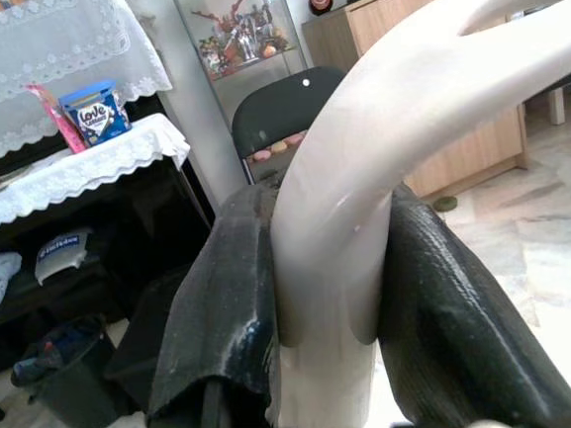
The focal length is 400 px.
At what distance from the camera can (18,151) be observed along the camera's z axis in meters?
1.317

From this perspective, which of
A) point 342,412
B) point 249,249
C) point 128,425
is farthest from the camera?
point 128,425

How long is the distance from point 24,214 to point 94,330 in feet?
1.301

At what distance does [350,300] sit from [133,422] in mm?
1232

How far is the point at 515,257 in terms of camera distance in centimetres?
110.8

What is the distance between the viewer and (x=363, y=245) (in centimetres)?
6.2

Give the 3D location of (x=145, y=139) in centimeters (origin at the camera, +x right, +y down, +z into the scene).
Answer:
(-40.3, -21.5, 113.8)

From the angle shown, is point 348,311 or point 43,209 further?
point 43,209

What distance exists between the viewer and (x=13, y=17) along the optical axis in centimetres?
118.0

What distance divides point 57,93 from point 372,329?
4.825 ft

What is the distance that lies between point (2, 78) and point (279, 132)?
91.1 cm

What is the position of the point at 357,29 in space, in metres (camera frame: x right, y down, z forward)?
(0.224, -0.572, 1.225)

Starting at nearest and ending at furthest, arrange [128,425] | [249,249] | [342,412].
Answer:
[249,249]
[342,412]
[128,425]

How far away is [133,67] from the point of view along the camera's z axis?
49.91 inches

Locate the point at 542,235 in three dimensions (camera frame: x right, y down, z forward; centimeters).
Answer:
(73.1, 6.2, 114.1)

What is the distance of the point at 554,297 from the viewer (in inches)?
38.48

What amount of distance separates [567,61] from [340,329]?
57 mm

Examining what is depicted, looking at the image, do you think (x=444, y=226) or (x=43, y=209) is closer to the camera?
(x=444, y=226)

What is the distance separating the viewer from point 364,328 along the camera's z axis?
0.074 m

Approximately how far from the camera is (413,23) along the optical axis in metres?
0.066

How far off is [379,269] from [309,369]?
27mm

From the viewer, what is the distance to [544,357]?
0.205ft

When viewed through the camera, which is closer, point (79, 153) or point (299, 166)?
point (299, 166)
